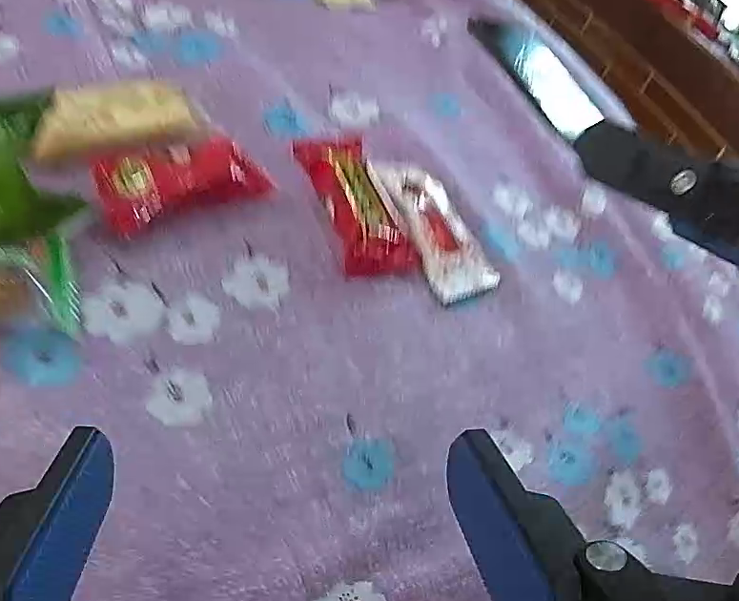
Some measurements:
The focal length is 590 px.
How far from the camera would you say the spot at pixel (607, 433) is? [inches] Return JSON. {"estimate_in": 9.2}
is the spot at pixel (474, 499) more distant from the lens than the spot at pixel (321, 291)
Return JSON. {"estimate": false}
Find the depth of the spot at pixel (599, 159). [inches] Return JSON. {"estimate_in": 5.8}
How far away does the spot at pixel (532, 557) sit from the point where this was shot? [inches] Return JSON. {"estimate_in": 3.0}
